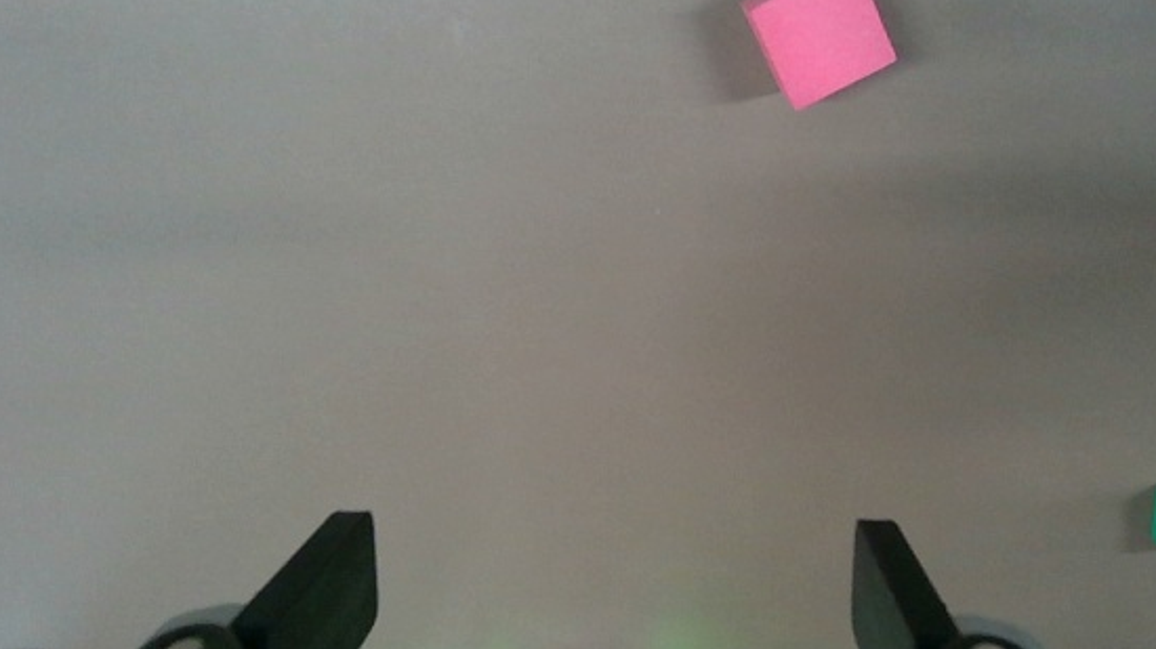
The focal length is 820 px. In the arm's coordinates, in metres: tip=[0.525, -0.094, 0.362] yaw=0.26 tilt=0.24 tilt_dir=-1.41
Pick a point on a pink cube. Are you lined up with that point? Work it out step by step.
Pink cube: pixel (816, 22)
Where the gripper would land: (663, 164)
Offset right in the picture ~ 0.084 m
Offset up in the picture ~ 0.088 m
Picture right, in the arm's axes = (cos(yaw), sin(yaw)) = (cos(0.26), sin(0.26)) = (0.966, 0.257)
Picture up, in the arm's axes = (-sin(yaw), cos(yaw)) = (-0.257, 0.966)
Move = offset right * picture right + offset up * picture up = 0.084 * (0.966, 0.257) + 0.088 * (-0.257, 0.966) = (0.059, 0.107) m
New position = tip + move = (0.525, -0.094) + (0.059, 0.107) = (0.584, 0.013) m
Length of the move = sqrt(0.059**2 + 0.107**2) = 0.122 m
Lined up (within 0.02 m)? 0.122 >= 0.02, so no
